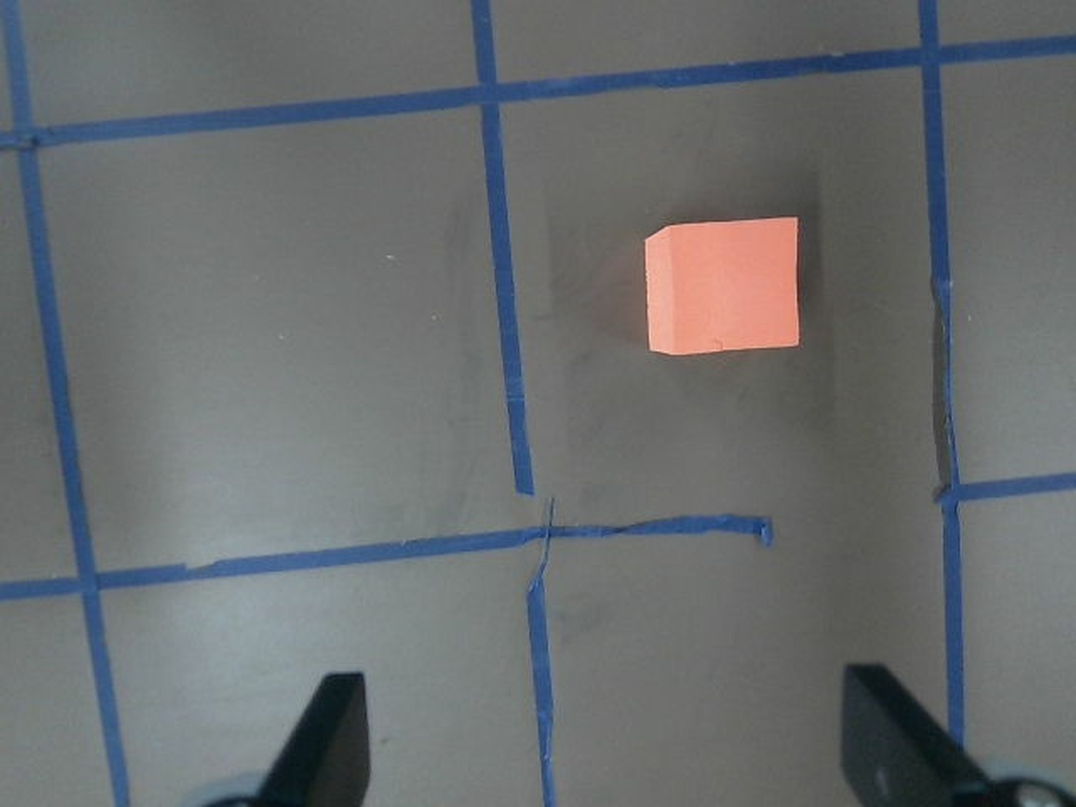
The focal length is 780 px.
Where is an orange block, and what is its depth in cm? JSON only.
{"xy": [718, 276], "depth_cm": 36.1}
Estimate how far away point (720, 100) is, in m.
0.409
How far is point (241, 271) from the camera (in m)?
0.411
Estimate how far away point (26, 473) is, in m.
0.419
